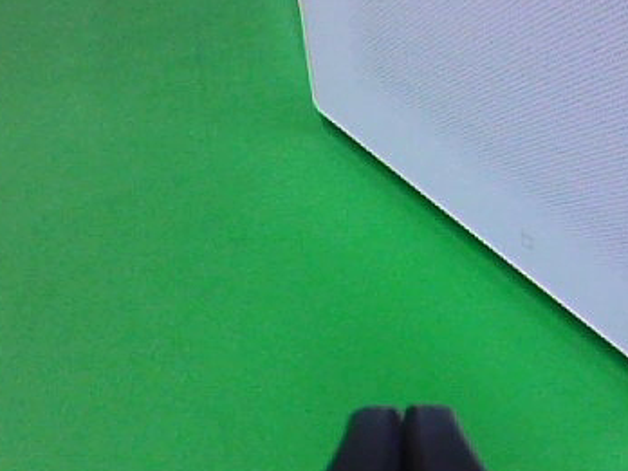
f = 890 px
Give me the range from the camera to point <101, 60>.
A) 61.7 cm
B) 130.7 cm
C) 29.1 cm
A) 61.7 cm
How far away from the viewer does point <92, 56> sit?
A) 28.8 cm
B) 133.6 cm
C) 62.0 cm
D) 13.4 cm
C) 62.0 cm
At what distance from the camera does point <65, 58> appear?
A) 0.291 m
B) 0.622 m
B) 0.622 m
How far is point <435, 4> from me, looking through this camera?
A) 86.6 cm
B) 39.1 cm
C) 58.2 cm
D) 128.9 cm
B) 39.1 cm
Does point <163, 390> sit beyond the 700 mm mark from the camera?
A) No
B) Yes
A) No
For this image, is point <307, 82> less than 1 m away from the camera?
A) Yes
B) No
A) Yes
